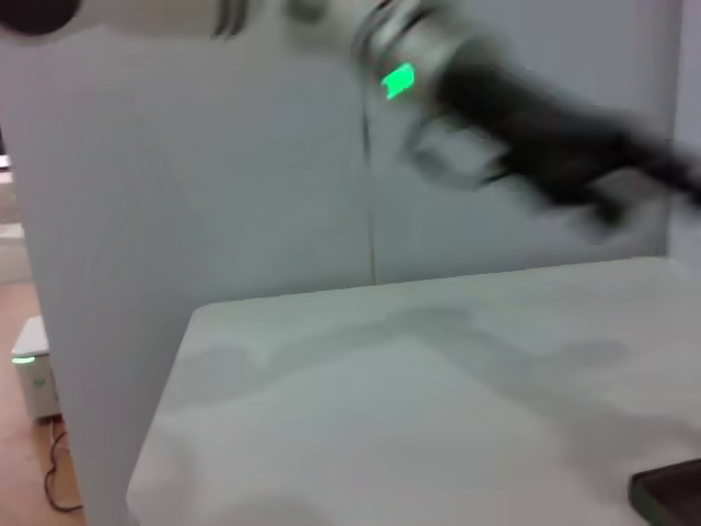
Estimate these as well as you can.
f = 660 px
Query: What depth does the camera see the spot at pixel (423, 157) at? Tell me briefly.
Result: The camera is separated from the spot at pixel (423, 157) by 757 mm.
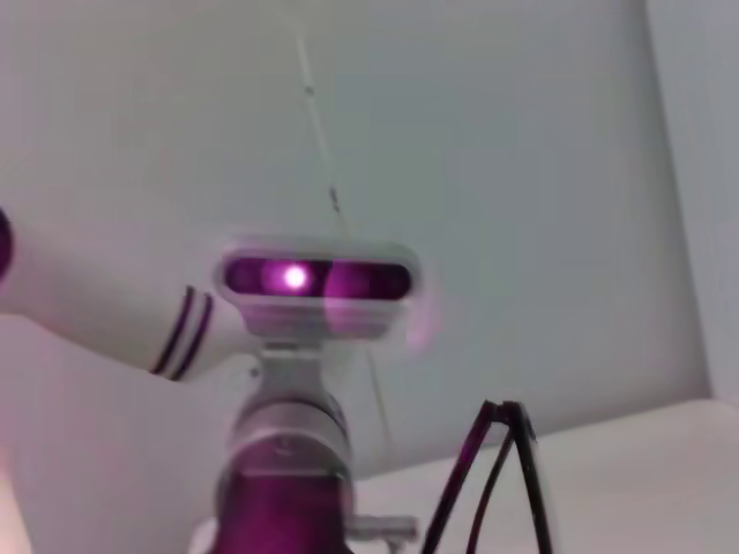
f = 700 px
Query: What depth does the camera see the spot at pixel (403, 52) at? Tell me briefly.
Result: The camera is separated from the spot at pixel (403, 52) by 686 mm.
